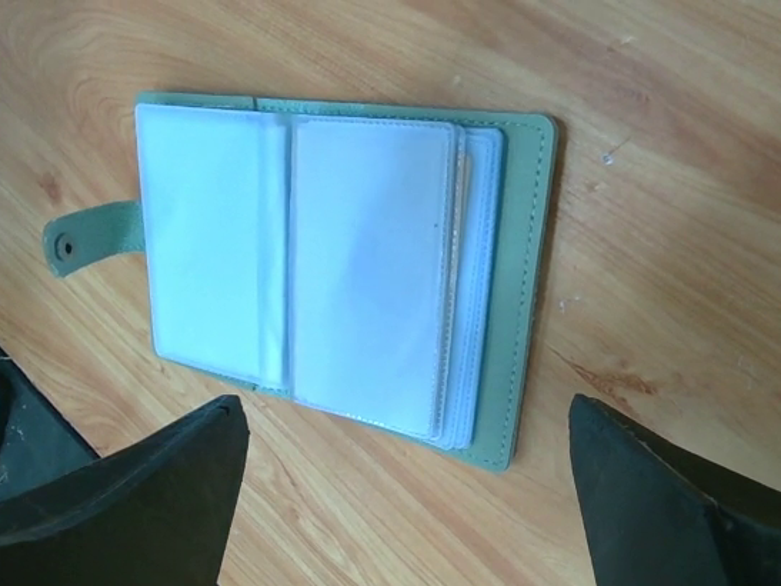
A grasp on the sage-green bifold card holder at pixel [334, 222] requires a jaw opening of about 10.0 cm.
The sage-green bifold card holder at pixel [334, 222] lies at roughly 18.8 cm from the camera.
